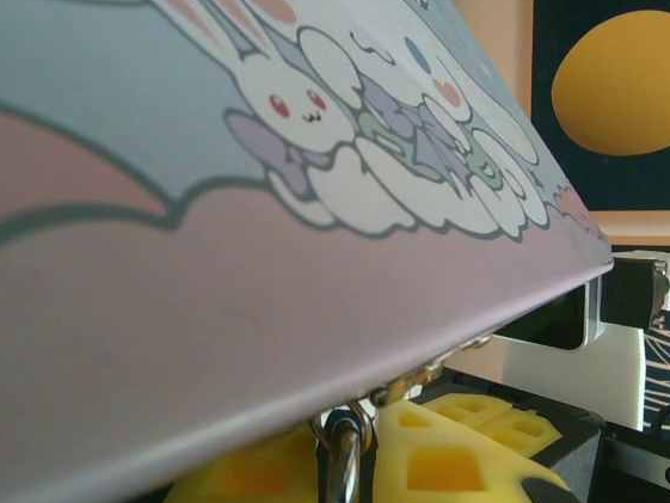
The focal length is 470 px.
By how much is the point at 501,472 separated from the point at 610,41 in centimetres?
67.7

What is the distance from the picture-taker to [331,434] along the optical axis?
0.210ft

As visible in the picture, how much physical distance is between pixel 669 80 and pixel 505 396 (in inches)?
22.61

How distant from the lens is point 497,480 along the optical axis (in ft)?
0.204

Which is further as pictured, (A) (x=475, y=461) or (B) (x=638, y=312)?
(B) (x=638, y=312)

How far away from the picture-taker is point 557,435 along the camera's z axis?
0.133 meters

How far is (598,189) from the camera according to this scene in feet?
1.925

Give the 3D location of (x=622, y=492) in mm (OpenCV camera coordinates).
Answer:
(95, 80, 153)

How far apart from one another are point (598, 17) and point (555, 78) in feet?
0.281

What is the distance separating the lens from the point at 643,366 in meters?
0.165

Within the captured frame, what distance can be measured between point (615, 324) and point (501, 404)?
0.170 feet

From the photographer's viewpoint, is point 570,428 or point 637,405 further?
point 637,405

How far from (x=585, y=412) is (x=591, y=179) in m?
0.524

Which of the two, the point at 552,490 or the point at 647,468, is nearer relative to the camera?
the point at 552,490

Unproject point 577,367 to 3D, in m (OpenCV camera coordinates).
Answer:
(0.089, 0.043, 0.172)

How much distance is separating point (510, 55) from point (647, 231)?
287 millimetres

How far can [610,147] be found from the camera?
1.907 ft

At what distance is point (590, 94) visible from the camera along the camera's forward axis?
59.2 centimetres

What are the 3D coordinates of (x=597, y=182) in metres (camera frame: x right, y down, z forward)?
(0.330, -0.087, 0.587)

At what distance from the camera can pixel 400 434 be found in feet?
0.250

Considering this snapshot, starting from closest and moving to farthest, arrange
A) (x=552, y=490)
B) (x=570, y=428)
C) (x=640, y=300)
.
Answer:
(x=552, y=490), (x=570, y=428), (x=640, y=300)

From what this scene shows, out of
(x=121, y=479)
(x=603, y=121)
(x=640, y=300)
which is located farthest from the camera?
(x=603, y=121)

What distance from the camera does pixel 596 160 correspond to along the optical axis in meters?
0.588
